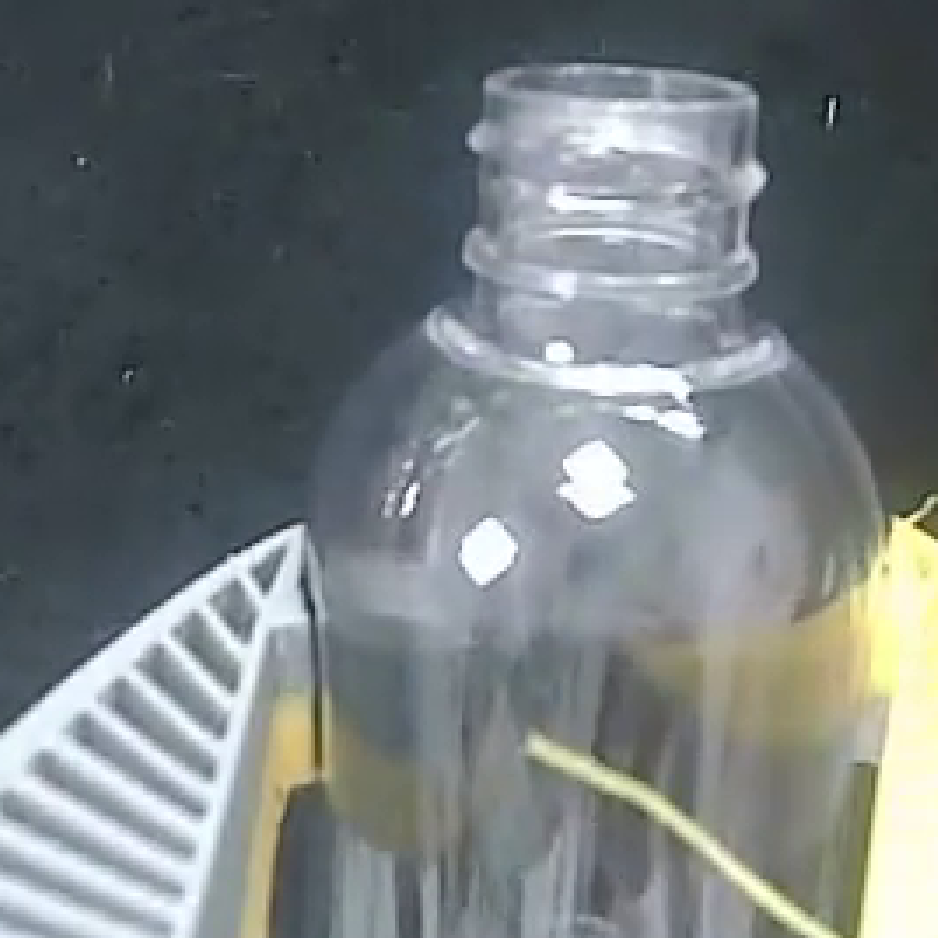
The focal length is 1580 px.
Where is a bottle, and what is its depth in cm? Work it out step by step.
Pixel: (596, 505)
Edge pixels: (318, 637), (864, 642)
Size in pixels = √((864 - 318)² + (642 - 637)²) = 546 px
True size ≈ 4.0 cm
Distance from the camera = focal length · true size / size in pixels = 1580 · 4.0 / 546 = 11.6 cm
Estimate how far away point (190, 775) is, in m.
0.102
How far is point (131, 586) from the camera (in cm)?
21.0
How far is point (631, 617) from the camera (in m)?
0.107
